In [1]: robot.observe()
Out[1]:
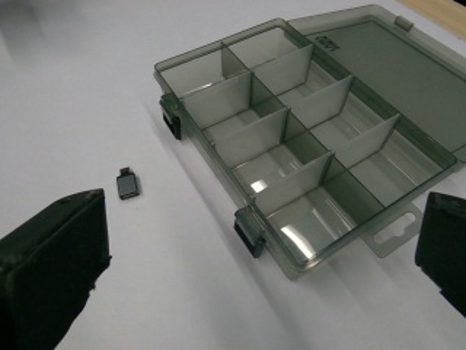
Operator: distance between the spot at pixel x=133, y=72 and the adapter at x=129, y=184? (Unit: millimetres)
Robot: 140 millimeters
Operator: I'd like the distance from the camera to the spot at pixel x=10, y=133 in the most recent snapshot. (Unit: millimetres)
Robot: 281 millimeters
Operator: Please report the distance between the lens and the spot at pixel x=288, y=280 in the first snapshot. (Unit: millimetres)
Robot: 205 millimeters
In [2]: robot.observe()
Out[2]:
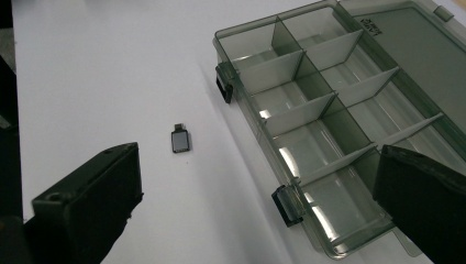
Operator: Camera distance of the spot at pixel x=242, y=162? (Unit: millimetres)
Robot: 205 millimeters
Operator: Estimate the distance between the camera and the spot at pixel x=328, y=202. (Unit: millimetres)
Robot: 189 millimeters
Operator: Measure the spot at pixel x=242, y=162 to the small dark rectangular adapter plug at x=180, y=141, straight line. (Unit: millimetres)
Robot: 56 millimeters
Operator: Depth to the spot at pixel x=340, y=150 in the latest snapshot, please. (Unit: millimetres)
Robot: 206 millimeters
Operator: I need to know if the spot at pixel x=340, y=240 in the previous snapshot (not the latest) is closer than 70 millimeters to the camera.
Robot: no
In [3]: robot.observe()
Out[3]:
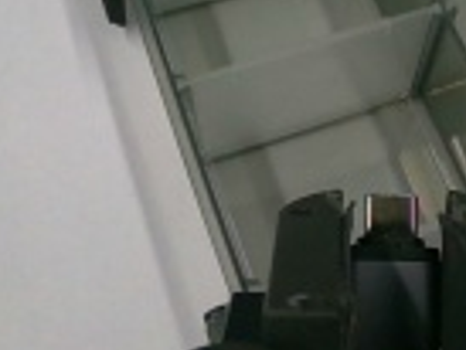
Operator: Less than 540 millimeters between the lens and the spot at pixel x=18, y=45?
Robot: yes
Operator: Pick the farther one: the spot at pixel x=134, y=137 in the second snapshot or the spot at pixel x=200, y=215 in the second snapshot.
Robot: the spot at pixel x=134, y=137 in the second snapshot
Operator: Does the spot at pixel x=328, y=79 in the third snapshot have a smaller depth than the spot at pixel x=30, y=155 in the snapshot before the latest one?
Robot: yes
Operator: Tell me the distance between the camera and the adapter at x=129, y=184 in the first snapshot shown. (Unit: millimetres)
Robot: 241 millimeters
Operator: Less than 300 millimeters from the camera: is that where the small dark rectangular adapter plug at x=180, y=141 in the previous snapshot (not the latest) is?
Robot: yes
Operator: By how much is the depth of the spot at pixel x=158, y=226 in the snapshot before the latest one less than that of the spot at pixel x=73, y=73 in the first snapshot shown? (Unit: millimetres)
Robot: 141 millimeters
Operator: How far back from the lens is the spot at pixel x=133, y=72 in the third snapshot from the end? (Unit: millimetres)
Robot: 321 millimeters
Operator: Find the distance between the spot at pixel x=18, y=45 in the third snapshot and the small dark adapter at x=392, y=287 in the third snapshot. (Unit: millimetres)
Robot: 160 millimeters
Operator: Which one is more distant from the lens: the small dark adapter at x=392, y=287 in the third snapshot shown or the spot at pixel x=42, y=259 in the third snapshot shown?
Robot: the spot at pixel x=42, y=259 in the third snapshot shown
